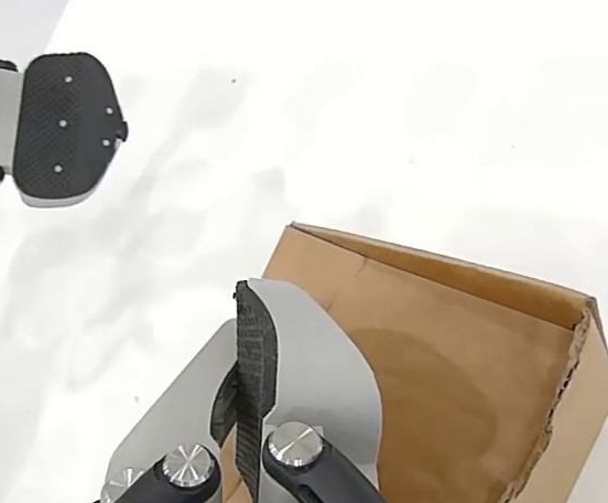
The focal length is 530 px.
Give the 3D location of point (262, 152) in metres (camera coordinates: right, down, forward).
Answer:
(-0.026, -0.051, 0.282)

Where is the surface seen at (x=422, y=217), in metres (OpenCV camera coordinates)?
(0.045, -0.013, 0.218)

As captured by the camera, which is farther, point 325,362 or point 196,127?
point 196,127

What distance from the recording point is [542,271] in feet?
0.61

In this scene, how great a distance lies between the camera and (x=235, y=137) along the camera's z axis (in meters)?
0.30

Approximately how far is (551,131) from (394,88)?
0.246 feet

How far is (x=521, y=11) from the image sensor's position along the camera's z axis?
0.23m

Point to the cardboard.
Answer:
(473, 375)

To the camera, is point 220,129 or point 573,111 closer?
point 573,111

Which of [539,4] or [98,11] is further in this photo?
[98,11]

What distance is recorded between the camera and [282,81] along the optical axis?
292 mm

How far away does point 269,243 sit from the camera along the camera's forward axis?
258 millimetres

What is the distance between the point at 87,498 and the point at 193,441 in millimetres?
224

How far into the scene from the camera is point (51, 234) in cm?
37.2

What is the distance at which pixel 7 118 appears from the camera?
0.628 feet

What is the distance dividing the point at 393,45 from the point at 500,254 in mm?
120

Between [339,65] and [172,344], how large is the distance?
0.543 ft

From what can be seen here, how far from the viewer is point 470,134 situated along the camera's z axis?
8.66 inches
